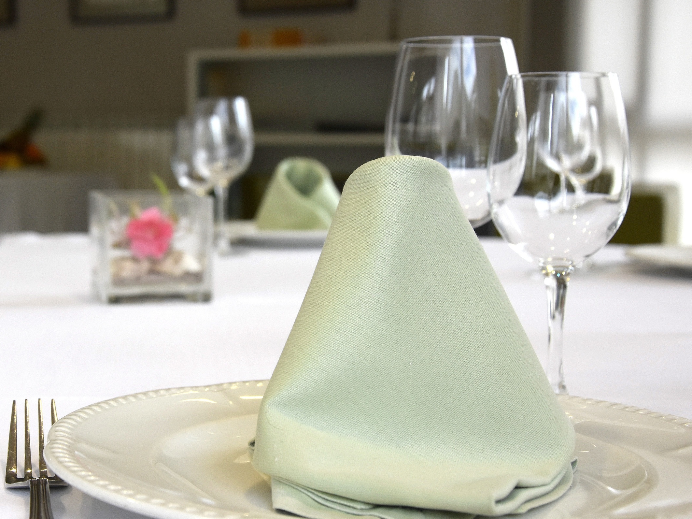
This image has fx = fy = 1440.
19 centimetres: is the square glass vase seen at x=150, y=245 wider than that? Nope.
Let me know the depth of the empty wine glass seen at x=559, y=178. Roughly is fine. The depth is 96 centimetres.
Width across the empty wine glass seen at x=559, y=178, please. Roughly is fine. Just about 9 centimetres.
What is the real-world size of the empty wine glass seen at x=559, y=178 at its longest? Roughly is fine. Probably 21 centimetres.
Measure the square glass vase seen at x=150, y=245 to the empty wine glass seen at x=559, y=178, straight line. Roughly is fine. 45 centimetres
